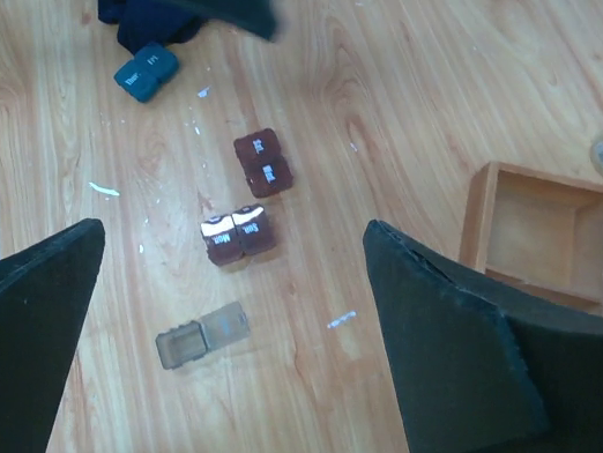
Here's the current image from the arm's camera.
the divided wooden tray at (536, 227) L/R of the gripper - Right.
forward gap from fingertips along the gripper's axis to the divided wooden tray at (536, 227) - 131mm.
